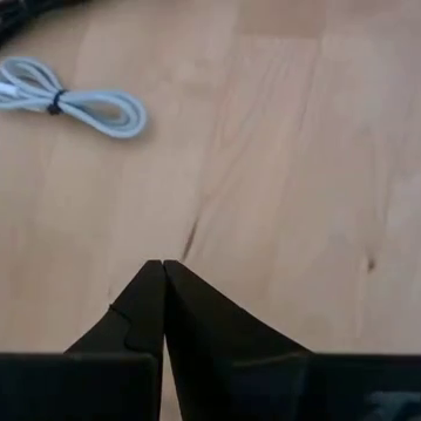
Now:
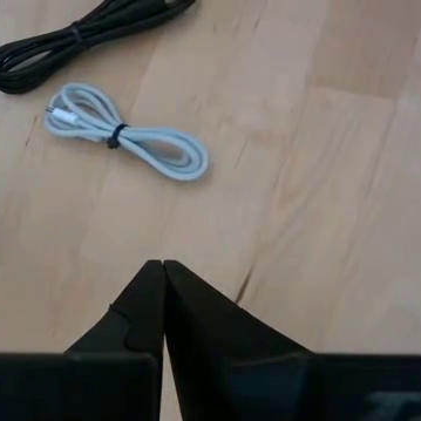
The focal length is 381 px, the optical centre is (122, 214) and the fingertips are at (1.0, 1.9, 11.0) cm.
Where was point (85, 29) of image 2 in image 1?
out of view
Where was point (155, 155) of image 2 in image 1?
[97, 117]
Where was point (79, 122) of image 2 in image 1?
[20, 93]
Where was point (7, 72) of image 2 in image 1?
out of view
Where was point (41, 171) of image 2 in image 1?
out of view
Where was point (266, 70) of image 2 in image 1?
[197, 24]
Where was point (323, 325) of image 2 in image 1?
[266, 269]
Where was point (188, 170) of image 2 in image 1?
[128, 128]
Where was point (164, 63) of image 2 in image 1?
[101, 28]
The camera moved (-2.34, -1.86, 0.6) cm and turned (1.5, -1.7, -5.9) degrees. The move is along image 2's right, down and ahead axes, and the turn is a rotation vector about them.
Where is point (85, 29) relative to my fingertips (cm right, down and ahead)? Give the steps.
Same point in image 1: out of view, so can't triangulate
Estimated depth ≈ 25.4 cm
Right of the camera = (x - centre x) · depth / focal length = (85 - 122) · 25.4 / 381 = -2.5 cm
Down from the camera = (y - centre y) · depth / focal length = (29 - 214) · 25.4 / 381 = -12.3 cm
Offset = (right, down, depth) - fingertips = (-2.5, -12.3, 25.4) - (1.0, 1.9, 11.0) = (-3.5, -14.2, 14.4) cm
Between the fingers? no
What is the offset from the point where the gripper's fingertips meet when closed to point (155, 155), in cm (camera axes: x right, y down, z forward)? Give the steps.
Same point in image 1: (97, 117)
Lens distortion: small
Corrected for the turn = (97, 117) rotated by (-1.5, 1.7, 5.9) degrees = (118, 126)
Parallax in x = 118 - 155 = -37 px
Pixels from centre = 118 - 122 = -4 px
Depth = (focal length · move right - pixels from centre · move ahead) / parallax = (381 · (-2.34) - (-4) · 0.6) / (-37) = (-891.54 - (-2.4)) / (-37) = -889.14 / (-37) = 24.0 cm
Right of the camera = (x - centre x) · depth / focal length = (155 - 122) · 24.0 / 381 = 2.1 cm
Down from the camera = (y - centre y) · depth / focal length = (155 - 214) · 24.0 / 381 = -3.7 cm
Offset = (right, down, depth) - fingertips = (2.1, -3.7, 24.0) - (1.0, 1.9, 11.0) = (1.1, -5.6, 13.0) cm
Between the fingers? no
